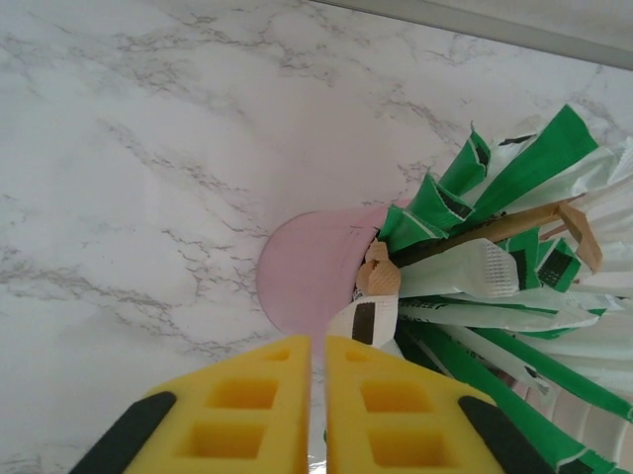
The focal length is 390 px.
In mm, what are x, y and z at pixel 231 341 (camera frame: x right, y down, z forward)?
(-62, 79, 288)

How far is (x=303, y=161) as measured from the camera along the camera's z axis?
306mm

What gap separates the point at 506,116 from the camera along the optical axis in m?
0.381

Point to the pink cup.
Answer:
(309, 277)

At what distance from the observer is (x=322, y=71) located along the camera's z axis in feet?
1.020

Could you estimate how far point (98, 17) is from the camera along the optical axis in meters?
0.254

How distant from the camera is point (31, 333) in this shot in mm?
243

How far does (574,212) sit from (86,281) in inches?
10.71

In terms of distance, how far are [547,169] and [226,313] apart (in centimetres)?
23.3

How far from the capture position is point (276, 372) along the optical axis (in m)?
0.072

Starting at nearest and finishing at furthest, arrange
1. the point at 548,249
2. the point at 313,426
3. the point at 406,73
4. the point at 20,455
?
the point at 548,249, the point at 20,455, the point at 313,426, the point at 406,73

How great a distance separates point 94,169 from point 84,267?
0.214 ft

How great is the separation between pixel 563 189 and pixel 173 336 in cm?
25.1

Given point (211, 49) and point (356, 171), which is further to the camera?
point (356, 171)

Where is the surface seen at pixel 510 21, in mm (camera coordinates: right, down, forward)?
(197, -216, 383)

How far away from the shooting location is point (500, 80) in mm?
377

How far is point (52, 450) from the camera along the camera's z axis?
0.248m

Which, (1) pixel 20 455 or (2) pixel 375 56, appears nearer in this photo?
(1) pixel 20 455
